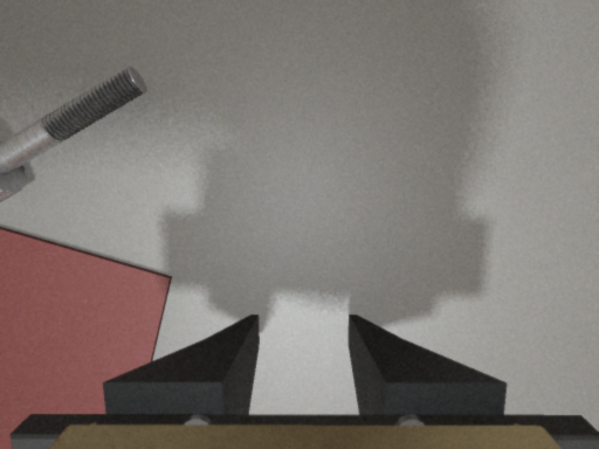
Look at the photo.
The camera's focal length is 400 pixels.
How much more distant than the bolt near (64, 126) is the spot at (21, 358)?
2.4 centimeters.
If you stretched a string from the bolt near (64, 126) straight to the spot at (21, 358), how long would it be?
8.2 centimeters.
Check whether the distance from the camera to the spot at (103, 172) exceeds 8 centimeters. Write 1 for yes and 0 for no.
1
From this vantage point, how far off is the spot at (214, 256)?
12.7 centimeters.
